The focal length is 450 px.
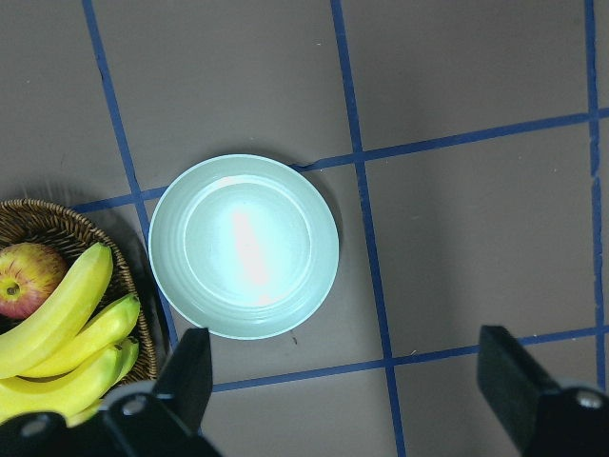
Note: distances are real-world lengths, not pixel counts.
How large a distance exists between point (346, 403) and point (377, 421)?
4.4 centimetres

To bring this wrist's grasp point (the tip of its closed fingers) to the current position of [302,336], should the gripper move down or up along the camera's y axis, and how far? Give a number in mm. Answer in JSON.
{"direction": "down", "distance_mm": 85}

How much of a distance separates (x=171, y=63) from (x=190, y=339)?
0.377 m

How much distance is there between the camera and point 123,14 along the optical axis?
431 millimetres

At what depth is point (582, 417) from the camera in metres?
0.093

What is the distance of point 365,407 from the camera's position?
52.4 centimetres

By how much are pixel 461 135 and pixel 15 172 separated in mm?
466

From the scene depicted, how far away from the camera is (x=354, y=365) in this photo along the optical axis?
1.678 ft

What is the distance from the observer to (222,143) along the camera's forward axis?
1.500 ft

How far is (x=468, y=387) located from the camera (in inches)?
20.30

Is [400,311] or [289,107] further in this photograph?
[400,311]

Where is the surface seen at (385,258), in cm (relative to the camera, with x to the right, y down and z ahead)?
(8.0, 3.4, 48.2)

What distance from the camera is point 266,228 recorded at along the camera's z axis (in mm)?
470

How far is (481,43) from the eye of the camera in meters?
0.432

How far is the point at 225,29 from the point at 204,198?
167 mm

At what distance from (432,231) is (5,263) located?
42.3 centimetres

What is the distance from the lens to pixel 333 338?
19.84 inches

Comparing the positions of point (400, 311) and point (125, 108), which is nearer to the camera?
point (125, 108)

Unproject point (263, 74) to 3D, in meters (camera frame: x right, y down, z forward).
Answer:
(-0.048, -0.151, 0.441)

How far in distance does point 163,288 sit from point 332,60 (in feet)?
0.953

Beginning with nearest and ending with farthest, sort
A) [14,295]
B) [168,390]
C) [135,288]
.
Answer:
[168,390]
[14,295]
[135,288]

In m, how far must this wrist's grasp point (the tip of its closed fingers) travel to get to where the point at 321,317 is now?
0.345

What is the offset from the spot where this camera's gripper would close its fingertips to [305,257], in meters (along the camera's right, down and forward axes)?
(-0.018, -0.006, 0.313)

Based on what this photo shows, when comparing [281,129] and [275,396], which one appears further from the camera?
[275,396]

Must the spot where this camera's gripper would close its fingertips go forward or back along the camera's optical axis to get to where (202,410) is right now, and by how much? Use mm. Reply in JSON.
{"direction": "back", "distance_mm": 25}

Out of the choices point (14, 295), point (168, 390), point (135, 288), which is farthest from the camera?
point (135, 288)

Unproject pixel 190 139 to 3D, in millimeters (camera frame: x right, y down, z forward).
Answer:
(-124, -90, 457)
